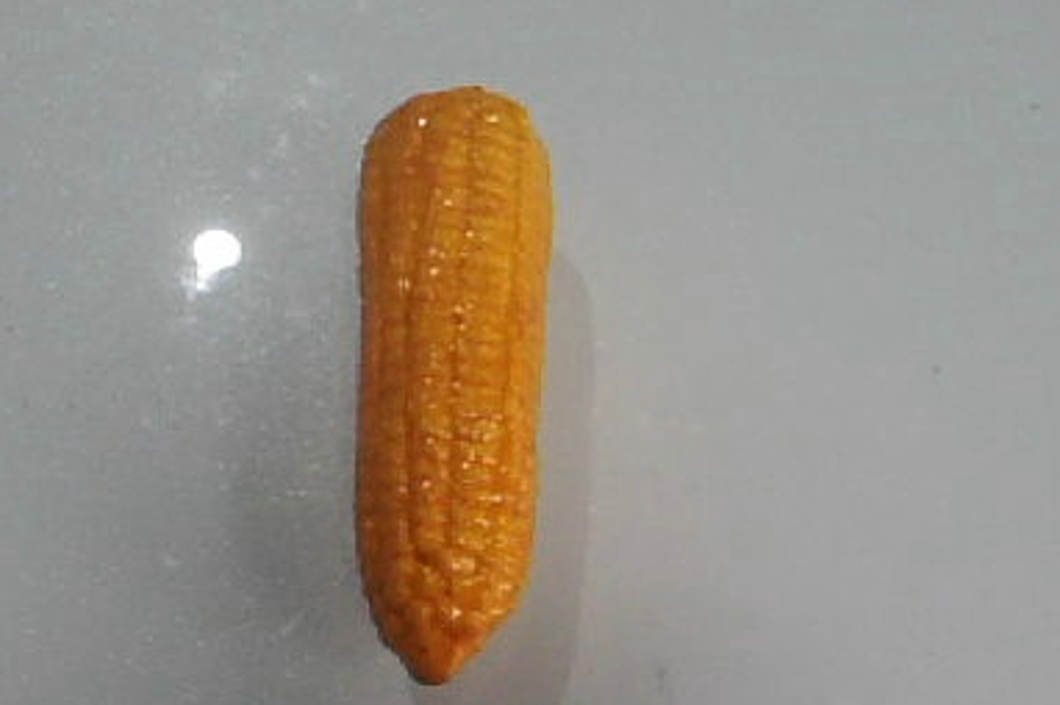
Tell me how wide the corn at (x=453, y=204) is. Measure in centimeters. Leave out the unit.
3.8
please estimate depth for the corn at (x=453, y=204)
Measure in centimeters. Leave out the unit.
30.0
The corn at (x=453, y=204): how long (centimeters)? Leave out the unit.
13.2
